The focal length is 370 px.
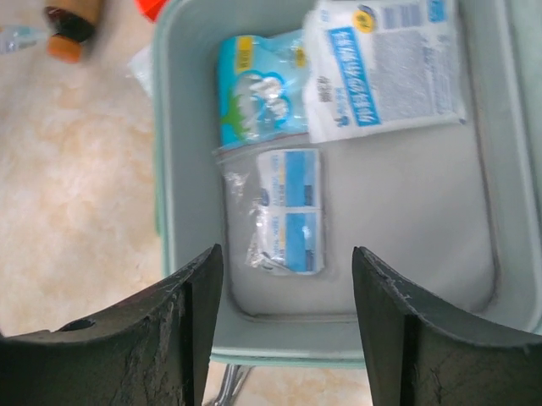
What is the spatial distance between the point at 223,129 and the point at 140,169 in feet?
0.37

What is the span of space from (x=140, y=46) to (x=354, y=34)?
9.27 inches

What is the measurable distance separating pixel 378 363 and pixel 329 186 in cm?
19.2

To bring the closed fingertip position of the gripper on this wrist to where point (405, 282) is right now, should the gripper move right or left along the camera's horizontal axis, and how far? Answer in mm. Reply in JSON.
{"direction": "right", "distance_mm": 32}

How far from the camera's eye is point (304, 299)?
29.2 centimetres

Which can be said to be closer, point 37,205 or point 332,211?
point 332,211

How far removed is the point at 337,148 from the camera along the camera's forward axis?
0.29 meters

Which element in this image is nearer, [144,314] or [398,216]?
[144,314]

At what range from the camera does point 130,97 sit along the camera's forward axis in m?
0.38

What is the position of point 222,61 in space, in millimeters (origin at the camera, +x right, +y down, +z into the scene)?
(-40, -119, 311)

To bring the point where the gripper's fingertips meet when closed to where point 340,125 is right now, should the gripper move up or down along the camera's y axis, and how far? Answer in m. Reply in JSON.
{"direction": "up", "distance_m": 0.078}

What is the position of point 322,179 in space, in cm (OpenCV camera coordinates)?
(4.1, -1.8, 28.7)

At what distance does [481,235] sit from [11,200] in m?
0.48

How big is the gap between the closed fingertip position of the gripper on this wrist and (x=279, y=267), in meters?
0.14

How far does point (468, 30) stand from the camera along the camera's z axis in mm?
243

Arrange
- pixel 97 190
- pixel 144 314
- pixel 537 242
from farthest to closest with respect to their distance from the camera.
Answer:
1. pixel 97 190
2. pixel 537 242
3. pixel 144 314

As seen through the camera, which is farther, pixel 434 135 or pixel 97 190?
pixel 97 190

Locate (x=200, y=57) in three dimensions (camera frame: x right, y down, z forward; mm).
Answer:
(-58, -120, 306)

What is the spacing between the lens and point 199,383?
0.11m

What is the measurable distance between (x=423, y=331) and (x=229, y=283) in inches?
10.20

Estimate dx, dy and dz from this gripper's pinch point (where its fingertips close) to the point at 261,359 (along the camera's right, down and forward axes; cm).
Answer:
(-1.2, 7.4, 7.4)

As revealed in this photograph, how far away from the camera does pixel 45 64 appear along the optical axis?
16.95 inches

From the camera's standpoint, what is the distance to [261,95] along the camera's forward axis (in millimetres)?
294

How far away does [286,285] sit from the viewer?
0.976 feet

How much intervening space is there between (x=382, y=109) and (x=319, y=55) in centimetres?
6.0

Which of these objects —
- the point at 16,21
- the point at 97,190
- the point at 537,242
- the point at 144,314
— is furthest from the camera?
the point at 16,21

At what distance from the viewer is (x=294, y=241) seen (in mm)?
286
